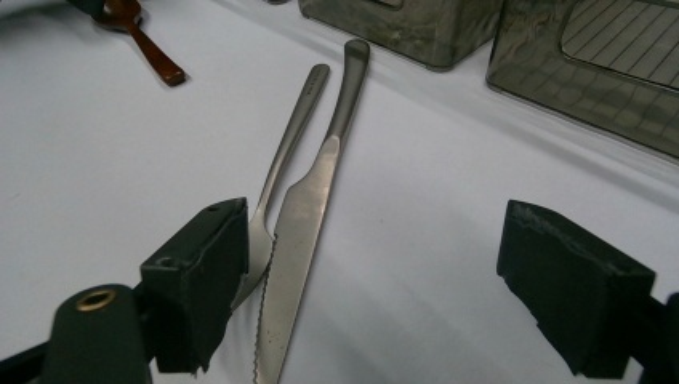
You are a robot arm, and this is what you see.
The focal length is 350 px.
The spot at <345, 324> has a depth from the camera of 0.125 metres.
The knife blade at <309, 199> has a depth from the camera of 0.165 metres.
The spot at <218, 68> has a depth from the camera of 0.254 metres.
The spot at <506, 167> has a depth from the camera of 0.164 metres.
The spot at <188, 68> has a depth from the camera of 0.259 metres.
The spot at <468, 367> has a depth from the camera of 0.112 metres.
